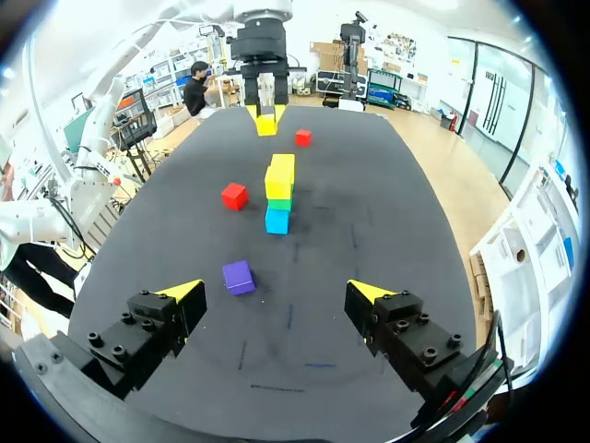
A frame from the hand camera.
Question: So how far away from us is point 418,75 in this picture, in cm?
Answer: 266 cm

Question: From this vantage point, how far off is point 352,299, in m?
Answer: 0.08 m

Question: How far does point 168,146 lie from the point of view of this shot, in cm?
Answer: 222 cm

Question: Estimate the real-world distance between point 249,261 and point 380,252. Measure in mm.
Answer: 183 mm

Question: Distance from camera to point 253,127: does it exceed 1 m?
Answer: no

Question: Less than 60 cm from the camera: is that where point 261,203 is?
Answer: yes

